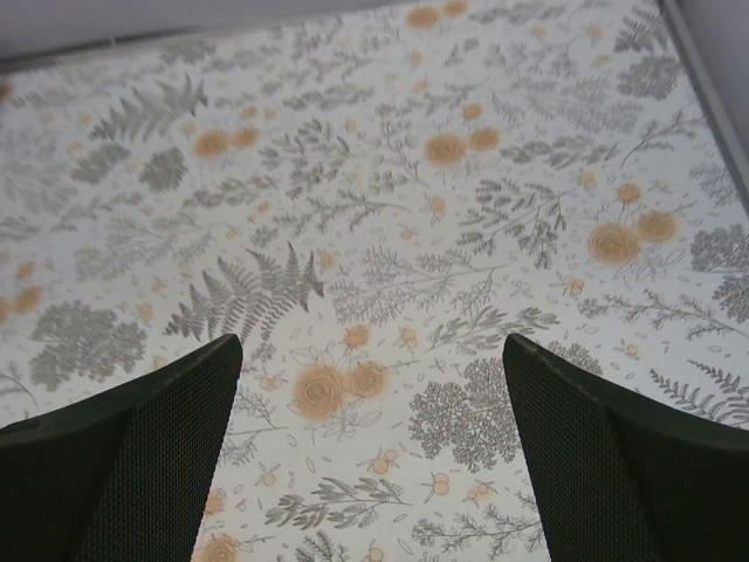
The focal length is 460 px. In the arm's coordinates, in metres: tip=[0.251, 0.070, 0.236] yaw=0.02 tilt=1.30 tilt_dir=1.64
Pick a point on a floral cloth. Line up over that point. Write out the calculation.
Floral cloth: at (378, 192)
Where the gripper would land: (423, 430)
Error right in the picture ~ -0.035 m
Error up in the picture ~ 0.226 m
Picture right, in the arm's axes = (cos(yaw), sin(yaw)) = (cos(0.02), sin(0.02)) = (1.000, 0.020)
Picture up, in the arm's axes = (-sin(yaw), cos(yaw)) = (-0.020, 1.000)
Move = error right * picture right + error up * picture up = -0.035 * (1.000, 0.020) + 0.226 * (-0.020, 1.000) = (-0.040, 0.225) m
New position = tip + move = (0.251, 0.070) + (-0.040, 0.225) = (0.211, 0.295) m
Distance to move = sqrt((-0.040)**2 + 0.225**2) = 0.229 m
Lined up to begin with (within 0.02 m)? 0.229 >= 0.02, so no
